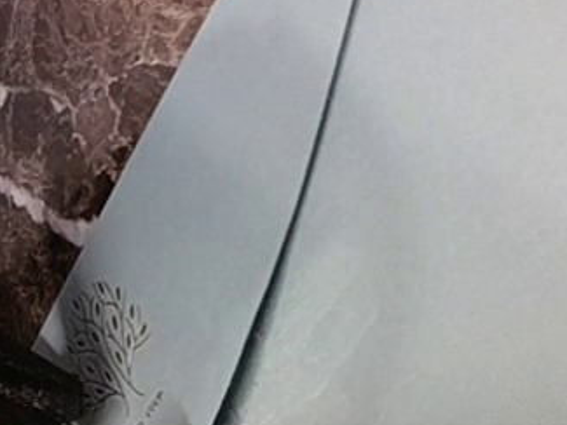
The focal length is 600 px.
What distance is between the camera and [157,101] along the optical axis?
0.364 ft

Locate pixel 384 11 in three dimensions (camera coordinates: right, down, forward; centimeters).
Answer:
(1.5, -2.9, 8.2)

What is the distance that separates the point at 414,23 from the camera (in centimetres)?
7.9

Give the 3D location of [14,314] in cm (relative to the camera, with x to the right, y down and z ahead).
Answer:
(-6.9, 2.7, 14.3)

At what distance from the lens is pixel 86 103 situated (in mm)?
125

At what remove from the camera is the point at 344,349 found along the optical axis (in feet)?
0.27

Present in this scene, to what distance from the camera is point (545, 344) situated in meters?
0.07

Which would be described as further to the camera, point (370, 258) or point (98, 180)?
point (98, 180)

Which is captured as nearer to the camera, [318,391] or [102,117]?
[318,391]

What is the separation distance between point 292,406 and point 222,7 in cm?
6.8

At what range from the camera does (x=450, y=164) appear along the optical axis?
2.97 inches

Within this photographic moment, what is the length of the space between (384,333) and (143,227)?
5.2 cm

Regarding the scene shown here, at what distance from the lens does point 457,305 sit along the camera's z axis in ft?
0.24

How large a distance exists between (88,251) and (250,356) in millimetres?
48

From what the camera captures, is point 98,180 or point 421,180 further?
point 98,180

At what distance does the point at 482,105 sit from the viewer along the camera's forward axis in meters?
0.07

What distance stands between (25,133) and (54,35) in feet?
0.09

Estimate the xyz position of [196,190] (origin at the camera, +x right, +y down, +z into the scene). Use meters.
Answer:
(-0.015, -0.004, 0.101)

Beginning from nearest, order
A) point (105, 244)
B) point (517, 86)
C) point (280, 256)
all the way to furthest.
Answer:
1. point (517, 86)
2. point (280, 256)
3. point (105, 244)

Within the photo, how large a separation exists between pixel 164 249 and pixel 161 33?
0.138 feet

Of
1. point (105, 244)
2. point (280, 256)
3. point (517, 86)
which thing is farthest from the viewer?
point (105, 244)

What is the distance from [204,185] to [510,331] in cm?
5.5

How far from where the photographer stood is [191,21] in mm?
106
